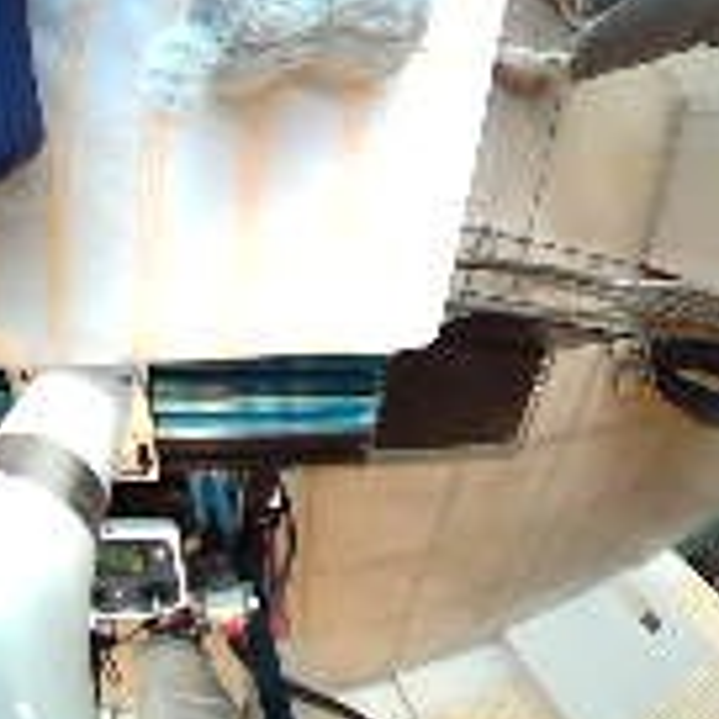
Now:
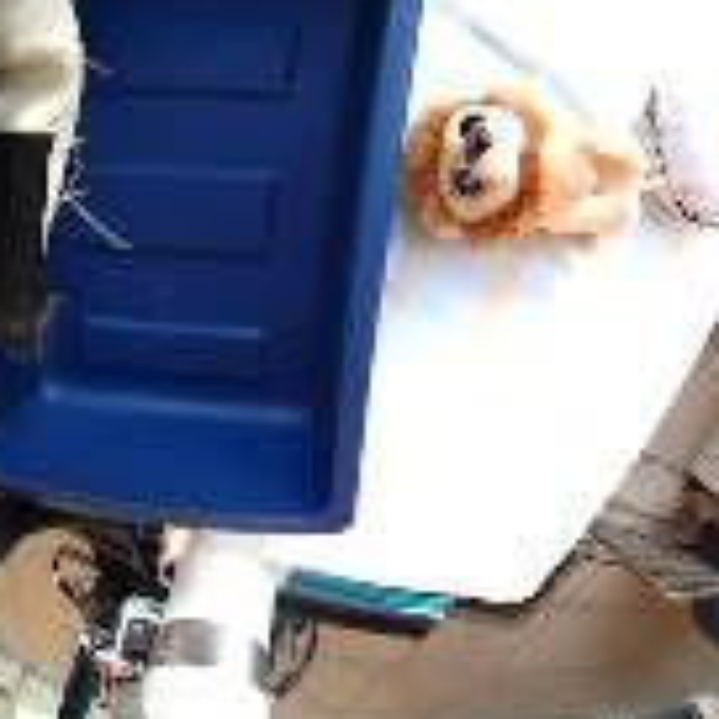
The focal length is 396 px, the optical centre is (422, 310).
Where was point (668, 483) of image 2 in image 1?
[623, 277]
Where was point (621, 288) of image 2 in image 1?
out of view
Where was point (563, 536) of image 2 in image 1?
[430, 233]
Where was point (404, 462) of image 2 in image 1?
[158, 157]
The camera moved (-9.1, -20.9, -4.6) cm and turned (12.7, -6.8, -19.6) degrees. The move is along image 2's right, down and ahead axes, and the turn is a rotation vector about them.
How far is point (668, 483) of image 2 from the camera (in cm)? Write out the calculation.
Match in image 1: (623, 277)
Lens distortion: too large to triangulate
Depth by eye ≈ 145.2 cm
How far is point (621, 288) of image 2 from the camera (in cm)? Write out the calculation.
Match in image 1: out of view, so can't triangulate
Depth by eye ≈ 29.8 cm
